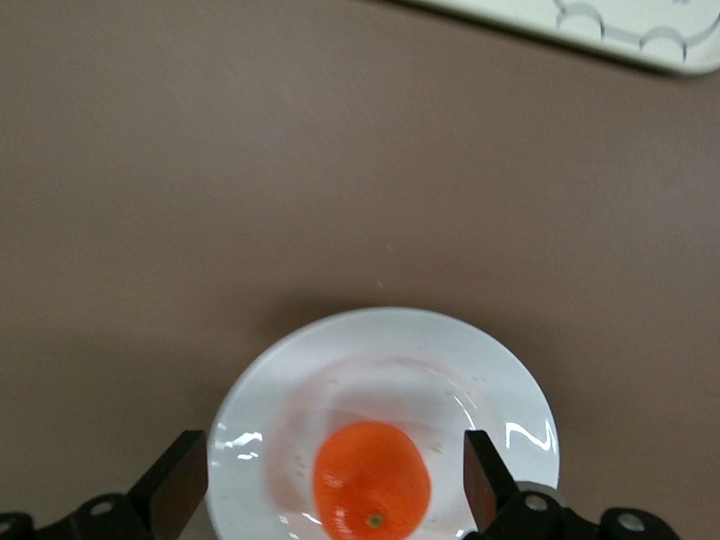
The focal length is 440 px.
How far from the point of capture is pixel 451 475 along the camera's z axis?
30.4cm

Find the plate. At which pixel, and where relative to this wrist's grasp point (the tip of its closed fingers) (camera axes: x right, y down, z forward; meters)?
(383,343), offset (0.023, -0.019, 0.112)

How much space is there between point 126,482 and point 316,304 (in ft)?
0.60

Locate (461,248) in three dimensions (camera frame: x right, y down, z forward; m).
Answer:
(0.064, -0.017, 0.286)

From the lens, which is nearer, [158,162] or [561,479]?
[158,162]

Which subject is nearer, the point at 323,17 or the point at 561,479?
the point at 323,17

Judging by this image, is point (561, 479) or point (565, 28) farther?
point (561, 479)

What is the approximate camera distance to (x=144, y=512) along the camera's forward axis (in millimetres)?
111

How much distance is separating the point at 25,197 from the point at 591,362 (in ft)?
1.26

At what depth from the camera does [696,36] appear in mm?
265

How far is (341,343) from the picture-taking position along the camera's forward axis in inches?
10.73

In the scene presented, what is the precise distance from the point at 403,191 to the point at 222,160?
114 mm

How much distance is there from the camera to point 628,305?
299 mm

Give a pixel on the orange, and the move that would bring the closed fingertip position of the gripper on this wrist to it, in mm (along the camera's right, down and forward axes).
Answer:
[371,489], offset (15, 59, 81)

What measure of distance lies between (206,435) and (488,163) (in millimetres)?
261

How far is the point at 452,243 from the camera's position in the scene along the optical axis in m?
0.28

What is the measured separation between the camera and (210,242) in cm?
27.5

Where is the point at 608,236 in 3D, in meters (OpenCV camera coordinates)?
(0.163, -0.025, 0.290)

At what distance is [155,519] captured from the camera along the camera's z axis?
0.12 m
